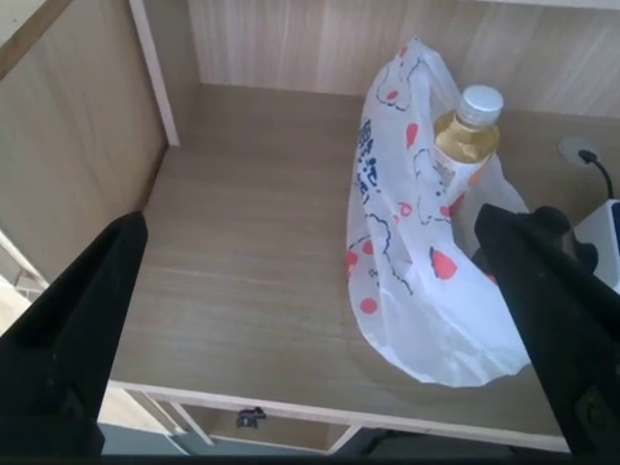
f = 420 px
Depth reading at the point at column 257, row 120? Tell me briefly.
23 inches.

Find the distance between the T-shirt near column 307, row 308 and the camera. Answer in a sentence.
The camera can't see the T-shirt from here.

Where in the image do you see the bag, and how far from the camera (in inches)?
column 412, row 258, 15 inches

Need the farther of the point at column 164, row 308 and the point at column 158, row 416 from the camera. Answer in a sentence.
I'd go with the point at column 158, row 416.

